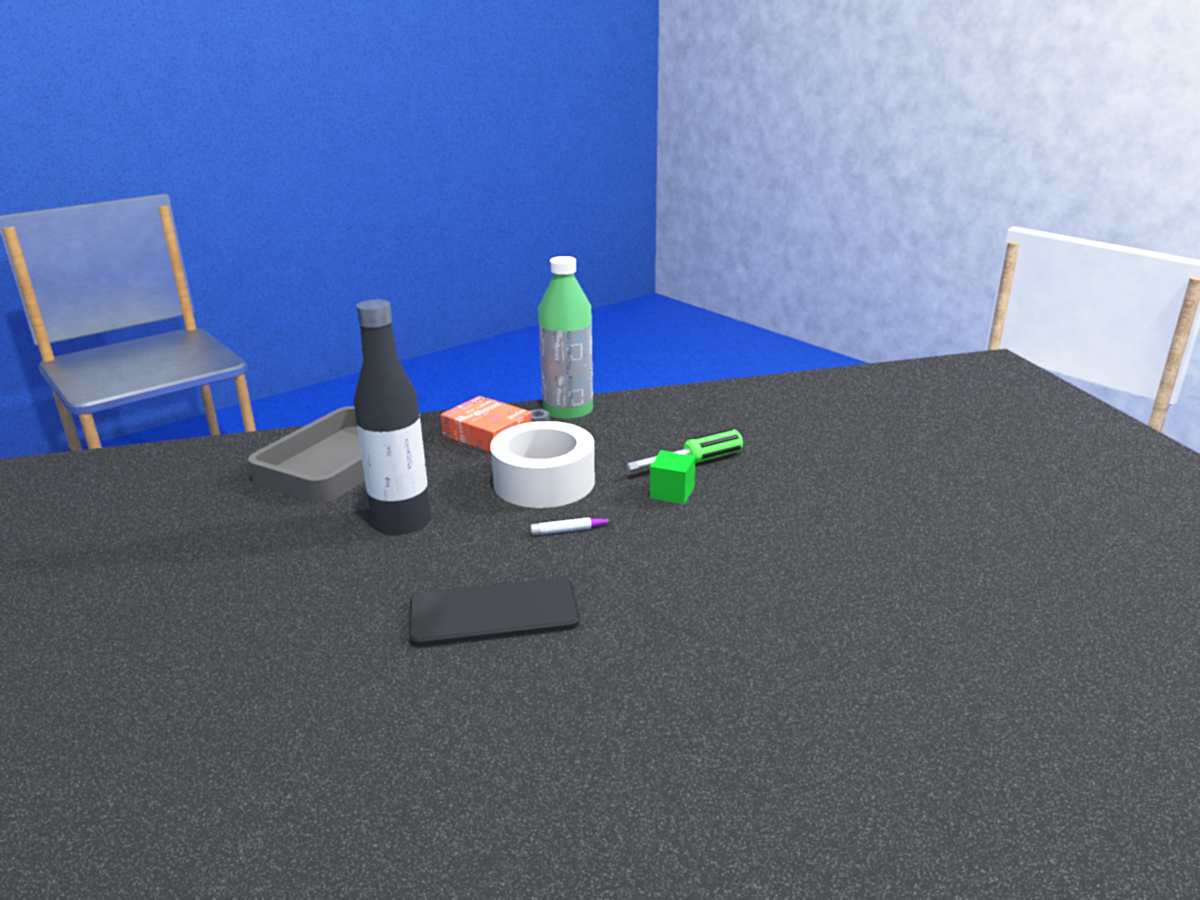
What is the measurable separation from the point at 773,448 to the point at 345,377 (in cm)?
277.7

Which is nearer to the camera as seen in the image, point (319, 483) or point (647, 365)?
point (319, 483)

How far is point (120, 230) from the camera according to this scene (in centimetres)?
249.1

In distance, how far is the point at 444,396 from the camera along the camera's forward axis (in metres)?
3.383

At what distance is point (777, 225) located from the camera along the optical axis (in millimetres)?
3776

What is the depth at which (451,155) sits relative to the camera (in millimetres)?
3543

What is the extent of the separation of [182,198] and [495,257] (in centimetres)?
125.8

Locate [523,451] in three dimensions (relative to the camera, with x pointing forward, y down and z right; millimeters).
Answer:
(1025, 2, -86)

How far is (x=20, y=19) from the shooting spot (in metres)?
2.557

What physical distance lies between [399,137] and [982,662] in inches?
123.91

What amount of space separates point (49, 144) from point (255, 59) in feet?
2.250

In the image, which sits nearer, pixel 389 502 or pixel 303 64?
pixel 389 502

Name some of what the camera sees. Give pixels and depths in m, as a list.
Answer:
- tray [314,459]: 1.060 m
- block [672,477]: 0.954 m

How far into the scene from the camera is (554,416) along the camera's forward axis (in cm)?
116.2

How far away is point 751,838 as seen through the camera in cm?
58.4

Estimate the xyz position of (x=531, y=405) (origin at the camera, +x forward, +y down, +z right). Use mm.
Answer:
(1196, -58, -90)

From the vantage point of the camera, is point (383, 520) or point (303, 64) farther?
point (303, 64)

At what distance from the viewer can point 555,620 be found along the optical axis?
0.775 metres
